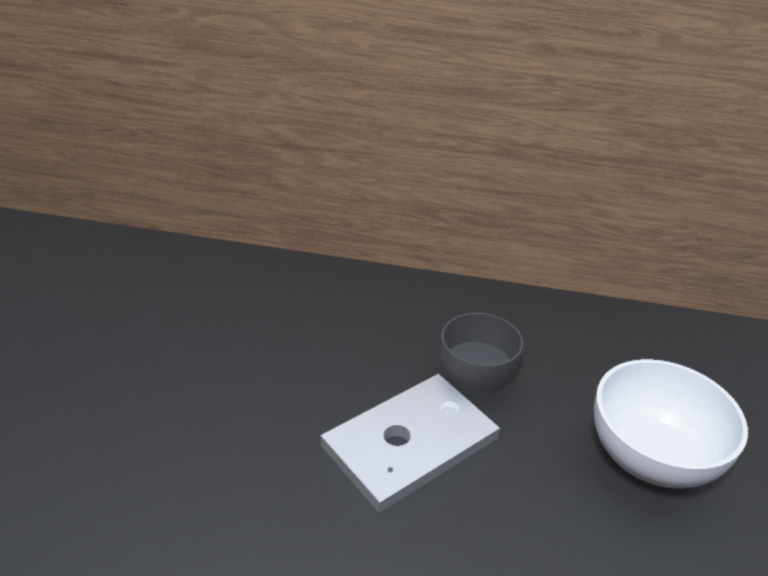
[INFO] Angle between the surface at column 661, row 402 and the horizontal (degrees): 52°
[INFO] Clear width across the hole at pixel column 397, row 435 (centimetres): 2.0 cm
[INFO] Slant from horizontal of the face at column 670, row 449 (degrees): 0°
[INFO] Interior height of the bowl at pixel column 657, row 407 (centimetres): 4.0 cm
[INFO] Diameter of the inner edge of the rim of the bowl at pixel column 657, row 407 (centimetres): 9.6 cm
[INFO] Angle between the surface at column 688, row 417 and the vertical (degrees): 40°
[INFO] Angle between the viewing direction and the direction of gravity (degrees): 54°
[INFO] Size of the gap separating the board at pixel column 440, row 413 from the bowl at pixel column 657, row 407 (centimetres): 6.8 cm
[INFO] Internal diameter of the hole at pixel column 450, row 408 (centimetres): 1.4 cm
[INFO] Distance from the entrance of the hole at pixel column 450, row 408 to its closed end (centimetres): 0.6 cm
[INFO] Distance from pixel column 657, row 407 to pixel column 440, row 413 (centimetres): 16.8 cm
